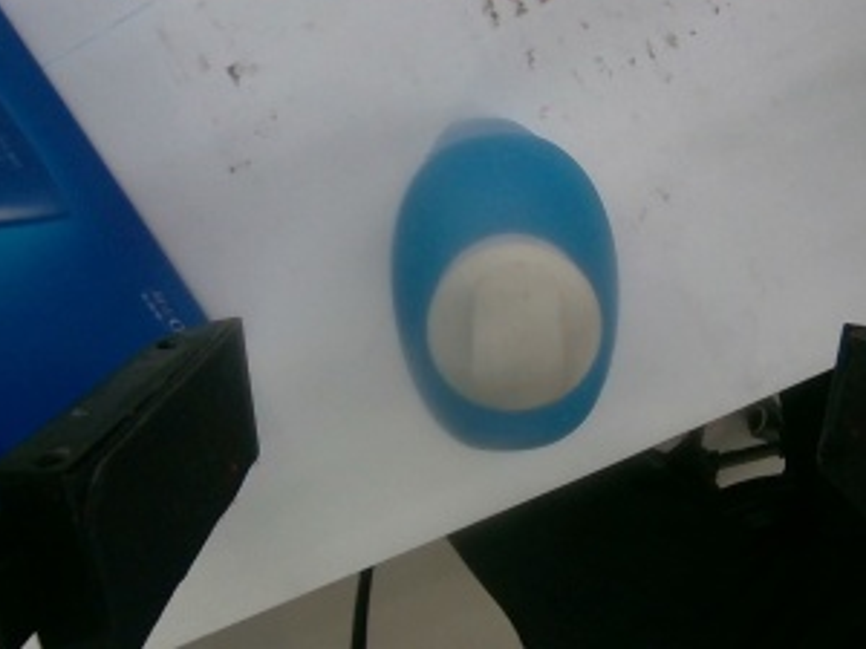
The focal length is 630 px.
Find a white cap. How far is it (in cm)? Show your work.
Pixel: (512, 318)
Edge pixels: (453, 265), (574, 386)
Span in the image = √((574 − 453)² + (386 − 265)²) = 171 px
Physical span ≈ 3.1 cm
Distance = focal length × physical span / span in the image = 630 × 3.1 / 171 = 11.4 cm
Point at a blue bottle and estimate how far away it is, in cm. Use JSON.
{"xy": [506, 266], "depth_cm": 11.1}
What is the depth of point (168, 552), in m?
0.08
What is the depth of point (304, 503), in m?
0.32
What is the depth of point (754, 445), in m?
0.88
